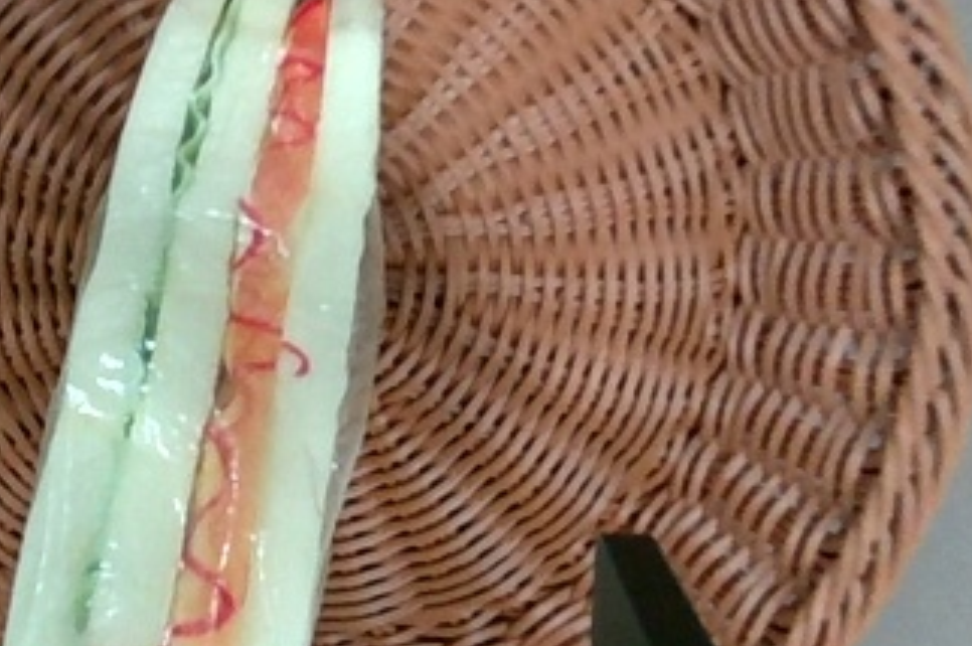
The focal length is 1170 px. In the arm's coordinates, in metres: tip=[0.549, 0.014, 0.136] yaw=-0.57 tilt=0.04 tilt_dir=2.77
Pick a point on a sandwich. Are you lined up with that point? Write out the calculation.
Sandwich: pixel (218, 372)
Spot straight below the gripper: (280, 452)
Offset right in the image ≈ -0.011 m
Offset up in the image ≈ 0.012 m
Image right, in the arm's axes = (cos(yaw), sin(yaw)) = (cos(-0.57), sin(-0.57)) = (0.842, -0.540)
Image up, in the arm's axes = (-sin(yaw), cos(yaw)) = (0.540, 0.842)
Move = offset right * image right + offset up * image up = -0.011 * (0.842, -0.540) + 0.012 * (0.540, 0.842) = (-0.003, 0.016) m
Target = tip + move = (0.549, 0.014) + (-0.003, 0.016) = (0.546, 0.030) m
Length of the move = sqrt((-0.003)^2 + 0.016^2) = 0.016 m
Lined up (within 0.02 m)? 0.016 < 0.02, so yes
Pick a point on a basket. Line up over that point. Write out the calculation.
Basket: pixel (671, 40)
Spot straight below the gripper: (280, 452)
Offset right in the image ≈ 0.085 m
Offset up in the image ≈ 0.063 m
Image right, in the arm's axes = (cos(yaw), sin(yaw)) = (cos(-0.57), sin(-0.57)) = (0.842, -0.540)
Image up, in the arm's axes = (-sin(yaw), cos(yaw)) = (0.540, 0.842)
Move = offset right * image right + offset up * image up = 0.085 * (0.842, -0.540) + 0.063 * (0.540, 0.842) = (0.106, 0.007) m
Target = tip + move = (0.549, 0.014) + (0.106, 0.007) = (0.655, 0.021) m
Length of the move = sqrt(0.106^2 + 0.007^2) = 0.106 m
Lined up before moving (within 0.02 m)? 0.106 >= 0.02, so no
